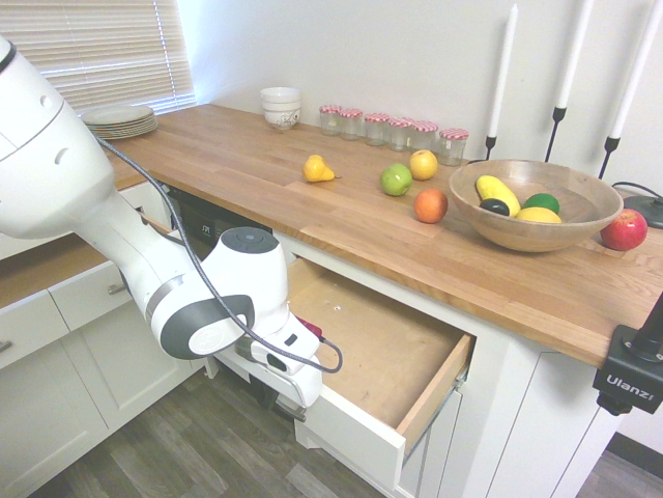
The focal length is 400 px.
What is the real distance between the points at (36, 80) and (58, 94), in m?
0.02
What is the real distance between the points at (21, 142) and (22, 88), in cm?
3.5
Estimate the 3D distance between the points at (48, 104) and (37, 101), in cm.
0.8
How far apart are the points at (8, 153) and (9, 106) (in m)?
0.03
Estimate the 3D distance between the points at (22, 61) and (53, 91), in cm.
2.5
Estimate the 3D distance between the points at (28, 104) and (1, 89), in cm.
1.6
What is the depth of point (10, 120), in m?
0.26
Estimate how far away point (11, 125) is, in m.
0.26
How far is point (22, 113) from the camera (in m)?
0.26
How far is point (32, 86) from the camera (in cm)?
26.9
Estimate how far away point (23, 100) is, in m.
0.26
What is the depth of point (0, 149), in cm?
25.5
